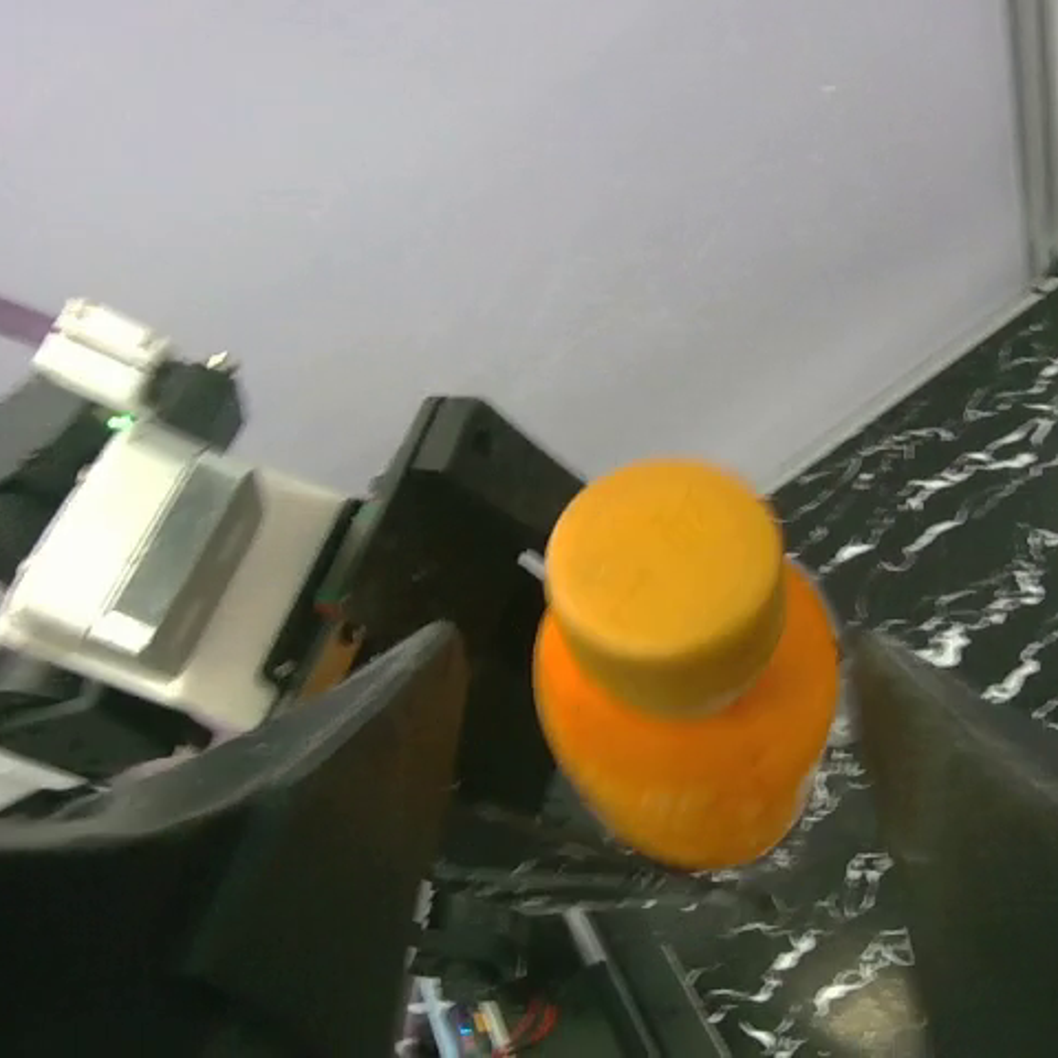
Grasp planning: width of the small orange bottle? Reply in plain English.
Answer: The small orange bottle: about 2.4in.
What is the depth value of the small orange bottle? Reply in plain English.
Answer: The depth is 5.3in.
